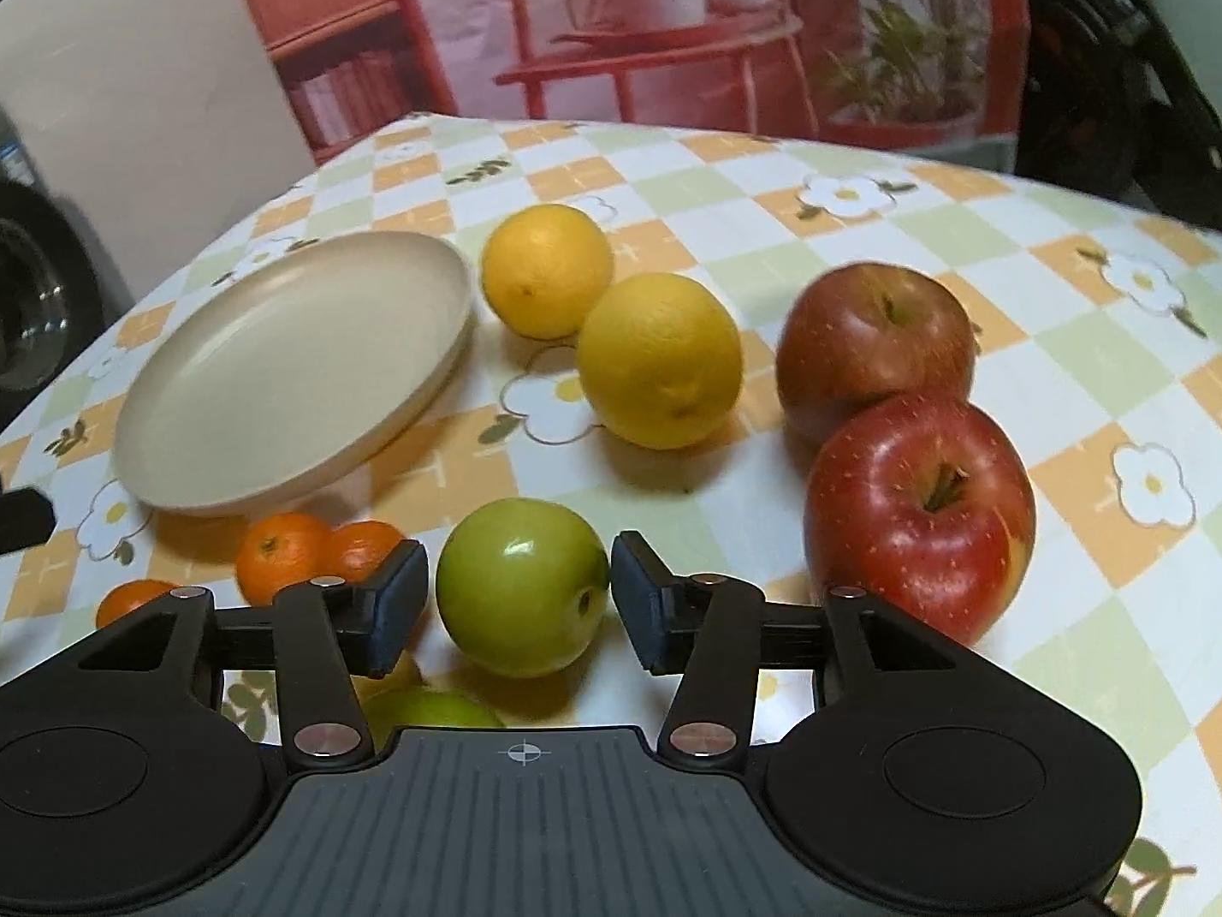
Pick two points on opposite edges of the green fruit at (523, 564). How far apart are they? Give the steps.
True size ≈ 4.1 cm
Edge pixels: (510, 676), (532, 499)
Size in pixels = √((532 - 510)² + (676 - 499)²) = 178 px
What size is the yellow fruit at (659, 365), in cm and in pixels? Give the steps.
True size ≈ 5.6 cm
Edge pixels: (659, 274), (659, 449)
Size in pixels = 449 - 274 = 175 px
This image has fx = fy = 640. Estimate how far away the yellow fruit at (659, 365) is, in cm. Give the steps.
Depth = focal length · true size / size in pixels = 640 · 5.6 / 175 = 20.5 cm
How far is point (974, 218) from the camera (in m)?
0.269
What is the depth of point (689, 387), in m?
0.187
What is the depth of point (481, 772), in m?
0.053
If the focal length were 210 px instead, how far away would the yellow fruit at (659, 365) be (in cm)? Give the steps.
Depth = focal length · true size / size in pixels = 210 · 5.6 / 175 = 6.7 cm
